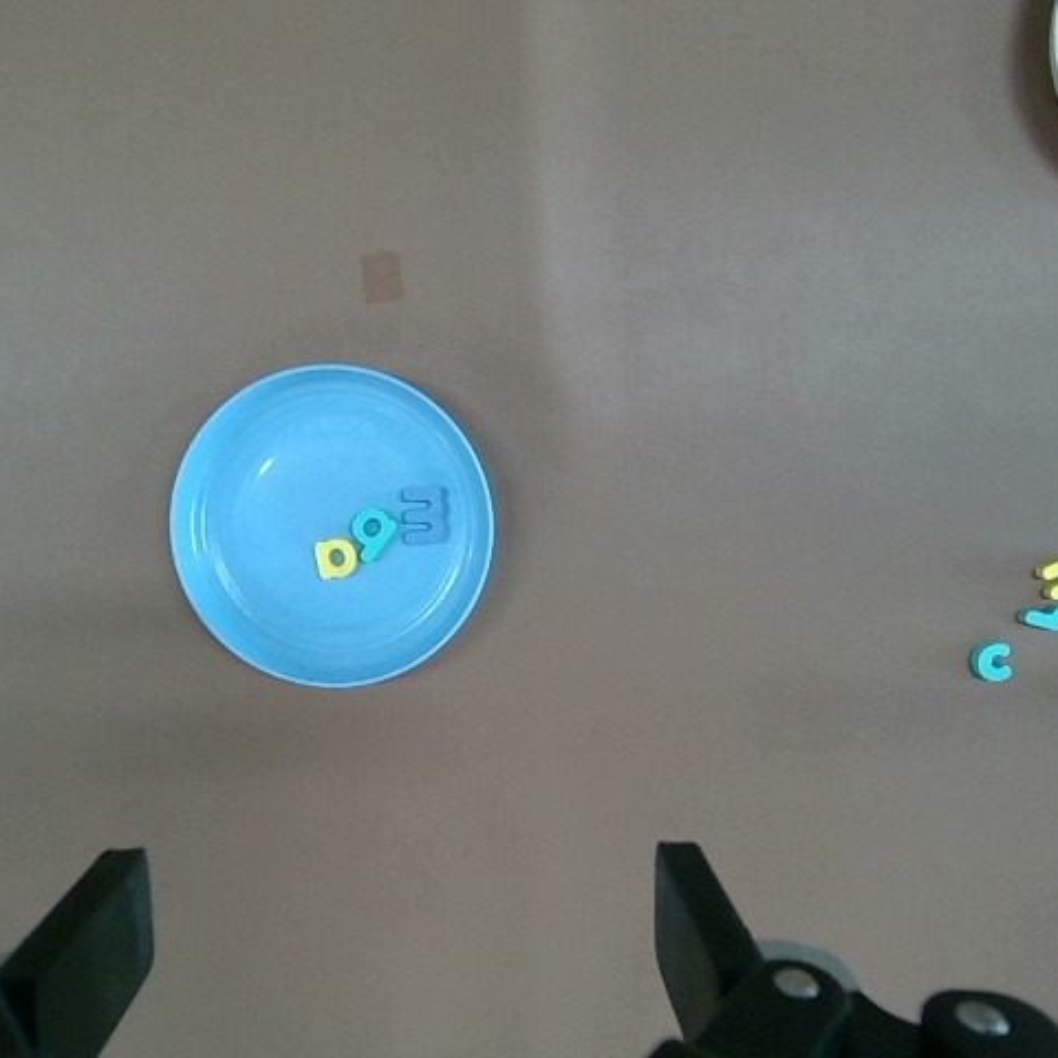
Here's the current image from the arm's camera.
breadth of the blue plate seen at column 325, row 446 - 197 mm
